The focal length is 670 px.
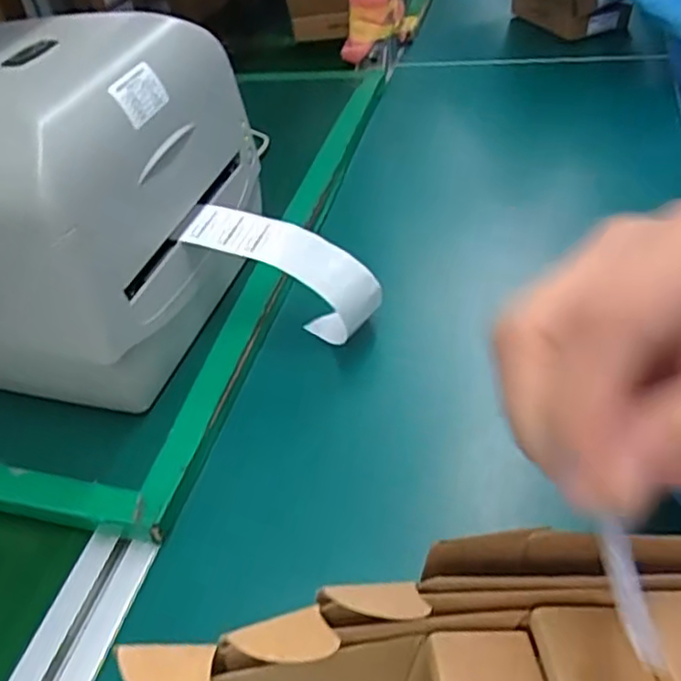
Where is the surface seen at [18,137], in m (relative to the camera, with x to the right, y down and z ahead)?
(-0.152, -0.096, 0.306)

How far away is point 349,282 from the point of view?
1.379 feet

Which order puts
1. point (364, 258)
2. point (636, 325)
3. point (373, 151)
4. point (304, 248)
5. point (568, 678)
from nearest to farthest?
point (636, 325), point (568, 678), point (304, 248), point (373, 151), point (364, 258)

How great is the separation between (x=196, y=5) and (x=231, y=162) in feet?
1.83

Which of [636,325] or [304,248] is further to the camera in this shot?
[304,248]

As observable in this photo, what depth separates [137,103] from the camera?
351mm

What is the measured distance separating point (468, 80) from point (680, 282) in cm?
68.4

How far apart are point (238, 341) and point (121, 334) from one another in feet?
0.33

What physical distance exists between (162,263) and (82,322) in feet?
0.23

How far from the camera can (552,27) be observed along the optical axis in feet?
2.54

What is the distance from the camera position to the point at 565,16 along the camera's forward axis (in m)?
0.75

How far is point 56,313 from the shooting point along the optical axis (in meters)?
0.34

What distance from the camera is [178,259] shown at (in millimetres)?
401

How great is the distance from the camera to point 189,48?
40.4cm

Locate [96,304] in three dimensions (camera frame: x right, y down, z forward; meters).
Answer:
(-0.124, -0.018, 0.333)

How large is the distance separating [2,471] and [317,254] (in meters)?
0.23

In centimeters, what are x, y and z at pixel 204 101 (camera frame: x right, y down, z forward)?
(-8.6, -15.1, 41.5)

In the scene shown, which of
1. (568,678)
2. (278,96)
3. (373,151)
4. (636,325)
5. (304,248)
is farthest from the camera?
(373,151)

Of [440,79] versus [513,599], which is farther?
[440,79]

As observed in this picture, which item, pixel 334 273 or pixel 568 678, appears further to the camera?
pixel 334 273

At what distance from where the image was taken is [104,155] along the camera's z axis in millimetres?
327

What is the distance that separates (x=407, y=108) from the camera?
0.79m

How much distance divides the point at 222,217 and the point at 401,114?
446 mm
